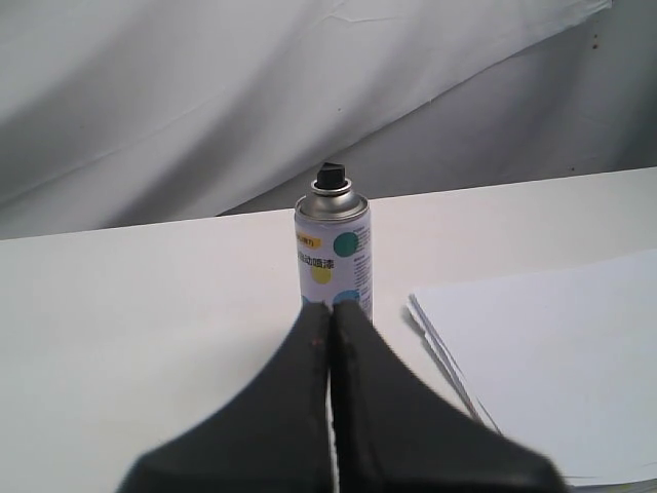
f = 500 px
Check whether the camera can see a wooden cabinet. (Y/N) N
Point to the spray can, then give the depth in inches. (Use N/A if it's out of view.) (334, 258), 15 inches
